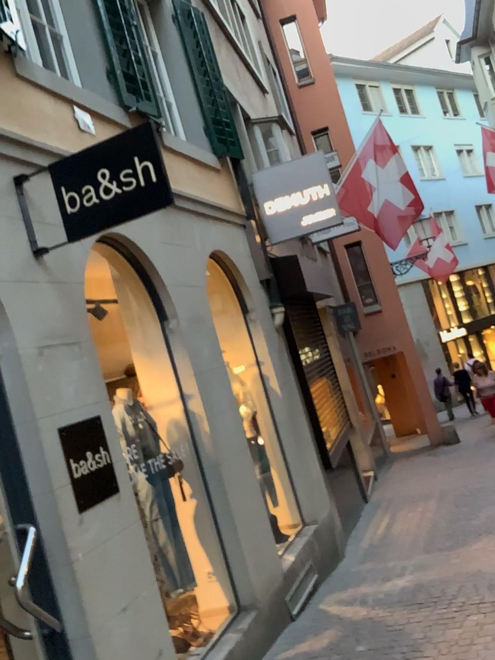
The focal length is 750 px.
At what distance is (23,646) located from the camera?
3.38m

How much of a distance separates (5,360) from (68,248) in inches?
34.4

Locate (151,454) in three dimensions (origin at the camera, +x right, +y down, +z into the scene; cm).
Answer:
(-62, 81, 486)

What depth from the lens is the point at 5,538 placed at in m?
3.27

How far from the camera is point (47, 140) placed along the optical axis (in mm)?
4124

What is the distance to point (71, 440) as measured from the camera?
3.52m

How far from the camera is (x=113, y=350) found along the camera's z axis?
4484 millimetres

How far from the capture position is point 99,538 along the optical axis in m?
3.53

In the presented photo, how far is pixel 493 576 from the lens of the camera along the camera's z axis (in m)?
5.09

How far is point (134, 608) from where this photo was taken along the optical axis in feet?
12.1

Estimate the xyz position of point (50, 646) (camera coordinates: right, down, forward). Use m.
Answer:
(-0.86, 1.38, 3.29)

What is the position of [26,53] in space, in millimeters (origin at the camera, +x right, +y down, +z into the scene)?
(-1261, -1577, 4161)

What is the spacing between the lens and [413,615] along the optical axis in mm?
4762
